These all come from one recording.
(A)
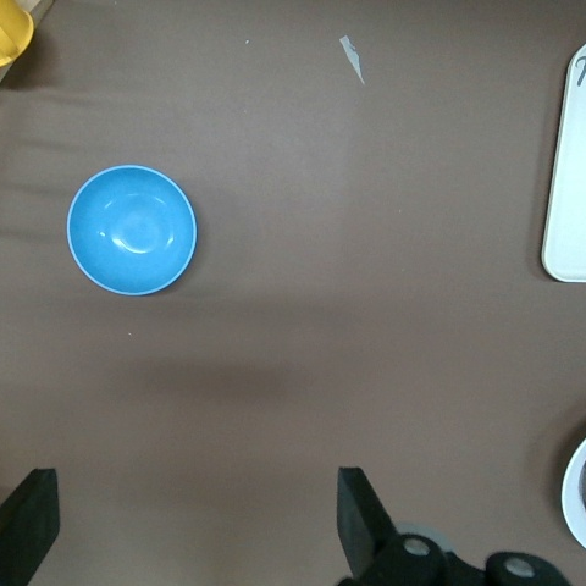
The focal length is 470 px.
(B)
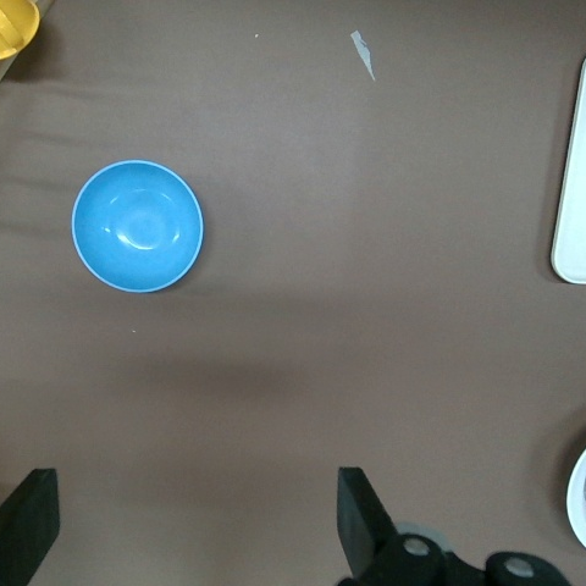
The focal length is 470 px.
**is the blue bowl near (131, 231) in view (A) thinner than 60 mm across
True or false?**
false

